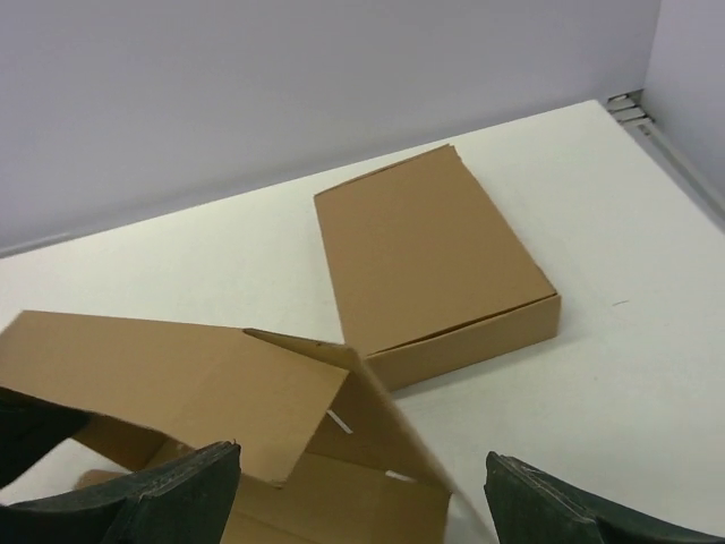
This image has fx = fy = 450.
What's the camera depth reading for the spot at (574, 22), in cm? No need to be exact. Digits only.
50
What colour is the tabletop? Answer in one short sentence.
The tabletop is white.
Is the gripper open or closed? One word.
Open
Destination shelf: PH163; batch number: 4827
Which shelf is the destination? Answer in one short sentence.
The destination shelf is PH163.
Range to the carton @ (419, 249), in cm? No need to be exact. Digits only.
38
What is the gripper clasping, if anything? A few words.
Nothing clearly in its grip
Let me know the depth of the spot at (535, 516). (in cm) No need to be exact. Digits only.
9
